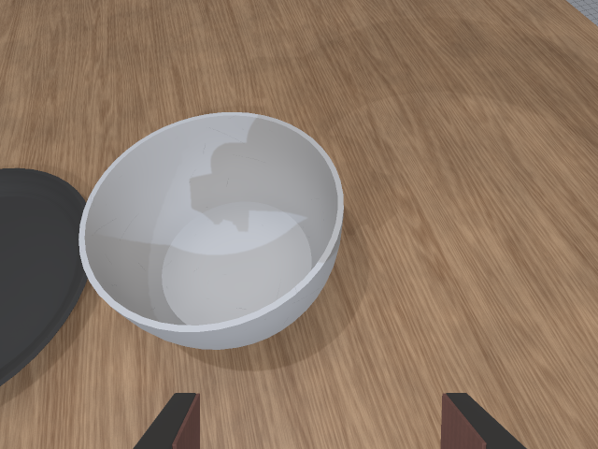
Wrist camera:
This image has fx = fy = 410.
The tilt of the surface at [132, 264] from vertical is 18 deg.
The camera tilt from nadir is 33 deg.
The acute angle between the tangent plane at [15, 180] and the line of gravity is 52 deg.
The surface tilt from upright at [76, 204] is 49 deg.
